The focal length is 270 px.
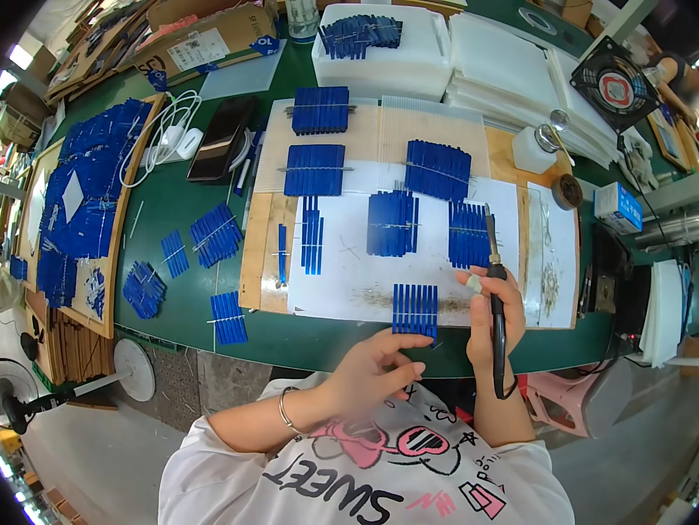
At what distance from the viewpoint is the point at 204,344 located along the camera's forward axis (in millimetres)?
344

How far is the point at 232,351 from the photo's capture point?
1.117ft

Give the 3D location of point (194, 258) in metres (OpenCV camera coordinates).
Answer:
(-0.233, -0.007, 0.355)

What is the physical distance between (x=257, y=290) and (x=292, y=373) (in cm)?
21.5

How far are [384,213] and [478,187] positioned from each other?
5.22 inches

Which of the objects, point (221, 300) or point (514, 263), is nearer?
point (514, 263)

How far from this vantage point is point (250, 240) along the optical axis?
1.081ft

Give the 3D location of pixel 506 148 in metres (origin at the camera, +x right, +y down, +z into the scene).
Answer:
(0.233, -0.173, 0.328)

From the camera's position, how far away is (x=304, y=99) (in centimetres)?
31.5

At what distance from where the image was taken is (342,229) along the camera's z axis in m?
0.320

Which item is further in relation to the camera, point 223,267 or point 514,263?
point 223,267

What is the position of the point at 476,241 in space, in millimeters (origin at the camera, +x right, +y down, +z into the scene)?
(159, -27, 312)

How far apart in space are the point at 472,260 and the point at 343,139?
22.7cm

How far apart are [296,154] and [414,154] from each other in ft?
0.495

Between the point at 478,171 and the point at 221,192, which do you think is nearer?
the point at 478,171

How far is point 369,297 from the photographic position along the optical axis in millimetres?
313

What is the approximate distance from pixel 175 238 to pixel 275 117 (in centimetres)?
23.9

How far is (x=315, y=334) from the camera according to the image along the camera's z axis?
13.26 inches

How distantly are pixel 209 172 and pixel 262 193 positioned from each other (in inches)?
3.77

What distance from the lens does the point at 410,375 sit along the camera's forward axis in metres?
0.258

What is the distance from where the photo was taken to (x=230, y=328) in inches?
13.54
